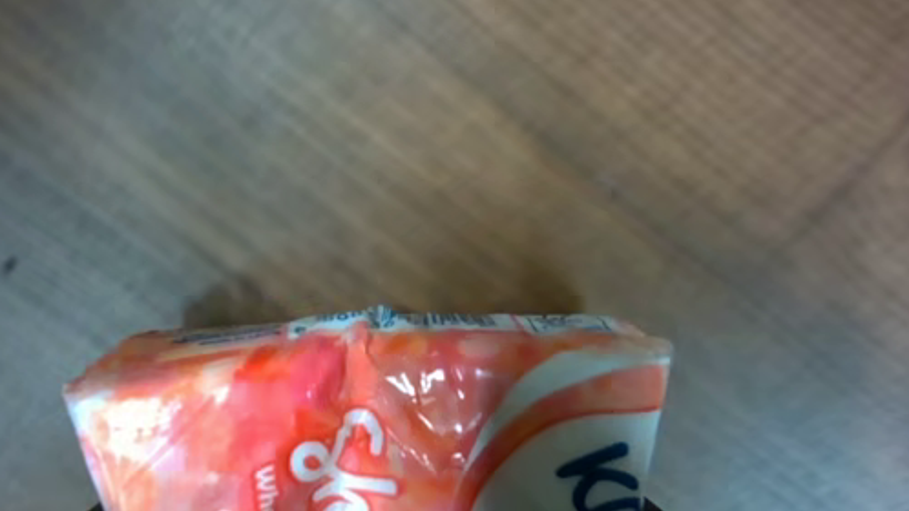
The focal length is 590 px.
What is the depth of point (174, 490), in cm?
6.7
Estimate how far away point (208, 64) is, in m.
0.089
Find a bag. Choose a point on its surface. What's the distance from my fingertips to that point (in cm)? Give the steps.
Where the fingertips would meet: pixel (373, 484), depth ≈ 9.5 cm
Bag: pixel (384, 455), depth ≈ 6.6 cm
Forward = object depth − fingertip depth = 6.6 − 9.5 = -2.9 cm
Right of the fingertips ≈ 0.2 cm
Down from the fingertips ≈ -1.3 cm
Total distance = √(forward² + right² + down²) = √((-2.9)² + 0.2² + (-1.3)²) = 3.2 cm
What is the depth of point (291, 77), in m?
0.089
